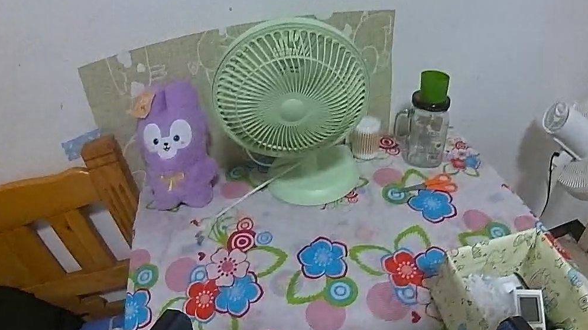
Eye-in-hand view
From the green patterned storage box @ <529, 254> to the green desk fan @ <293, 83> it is 39.4 centimetres.
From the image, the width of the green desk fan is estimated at 20.9 centimetres.
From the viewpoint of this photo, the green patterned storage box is 46.0 centimetres away.
